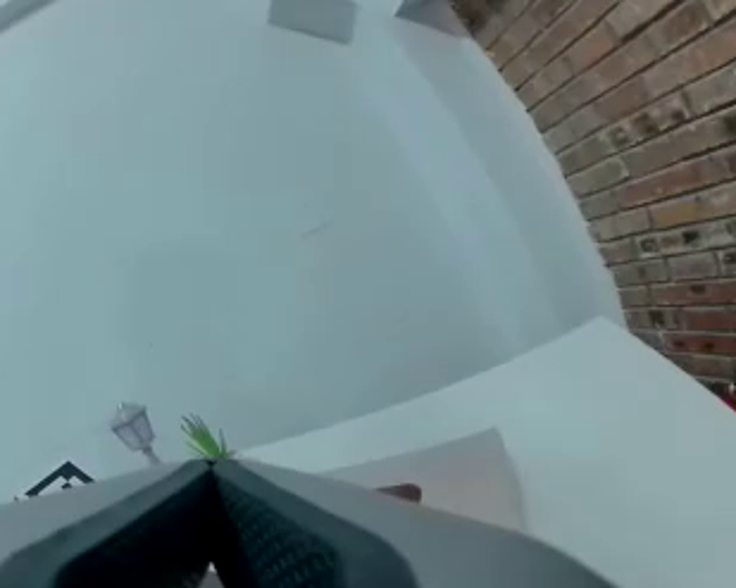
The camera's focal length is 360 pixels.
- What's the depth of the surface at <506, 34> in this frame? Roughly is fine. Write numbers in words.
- Seven hundred twenty-four millimetres
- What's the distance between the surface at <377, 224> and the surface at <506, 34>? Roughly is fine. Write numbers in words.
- Five hundred twenty millimetres
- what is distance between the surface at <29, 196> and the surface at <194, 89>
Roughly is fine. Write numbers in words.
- Four hundred ninety-two millimetres
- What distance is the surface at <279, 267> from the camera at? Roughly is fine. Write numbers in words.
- Seven hundred eighty-two millimetres
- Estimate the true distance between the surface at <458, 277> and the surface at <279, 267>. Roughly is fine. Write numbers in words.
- Four hundred forty-one millimetres
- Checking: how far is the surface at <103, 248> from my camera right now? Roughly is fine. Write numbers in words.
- Six hundred thirty-eight millimetres
